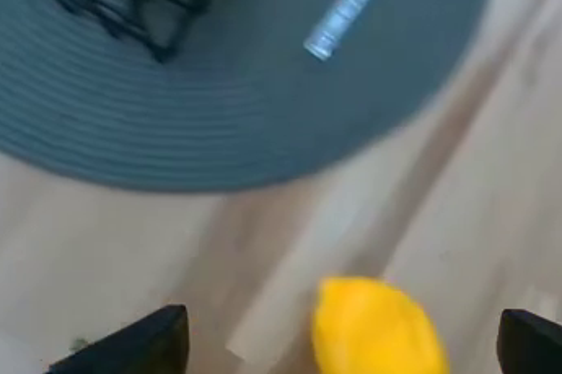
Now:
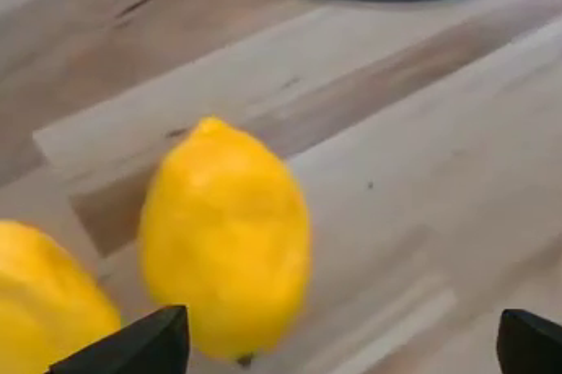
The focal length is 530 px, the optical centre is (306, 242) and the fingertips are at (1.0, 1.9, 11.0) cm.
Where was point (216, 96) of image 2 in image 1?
[316, 259]
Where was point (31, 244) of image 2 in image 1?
out of view
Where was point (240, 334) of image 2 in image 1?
out of view
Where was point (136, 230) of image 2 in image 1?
[317, 371]
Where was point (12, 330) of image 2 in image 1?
out of view
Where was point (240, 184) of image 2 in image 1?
[368, 312]
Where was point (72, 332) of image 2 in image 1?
out of view
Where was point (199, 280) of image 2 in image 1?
out of view
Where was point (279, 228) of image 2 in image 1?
[406, 323]
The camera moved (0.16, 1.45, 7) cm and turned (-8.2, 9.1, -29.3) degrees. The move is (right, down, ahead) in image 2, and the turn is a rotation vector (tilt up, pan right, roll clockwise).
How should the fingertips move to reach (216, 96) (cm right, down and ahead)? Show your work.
Same point in image 1: (316, 259)
Lens distortion: small
With the camera's turn undone = (316, 259) rotated by (8.2, -9.1, 29.3) degrees = (244, 167)
Parallax in y = 167 - 96 = 71 px
Pixels from centre = 167 - 242 = -75 px
Depth = (focal length × move down - pixels from centre × move ahead) / parallax = (530 × 1.45 - (-75) × 7) / 71 = (768.5 - (-525)) / 71 = 1293.5 / 71 = 18.2 cm
Right of the camera = (x - centre x) × depth / focal length = (216 - 306) × 18.2 / 530 = -3.1 cm
Down from the camera = (y - centre y) × depth / focal length = (96 - 242) × 18.2 / 530 = -5.0 cm
From the fingertips = (right, down, depth) - fingertips = (-3.1, -5.0, 18.2) - (1.0, 1.9, 11.0) = (-4.1, -6.9, 7.2) cm
Between the fingers? no
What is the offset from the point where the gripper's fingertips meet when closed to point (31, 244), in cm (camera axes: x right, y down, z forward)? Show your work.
Same point in image 1: out of view, so can't triangulate
Depth ≈ 13.1 cm
Right of the camera = (x - centre x) × depth / focal length = (31 - 306) × 13.1 / 530 = -6.8 cm
Down from the camera = (y - centre y) × depth / focal length = (244 - 242) × 13.1 / 530 = 0.0 cm
From the fingertips = (right, down, depth) - fingertips = (-6.8, 0.0, 13.1) - (1.0, 1.9, 11.0) = (-7.8, -1.9, 2.1) cm
Between the fingers? no
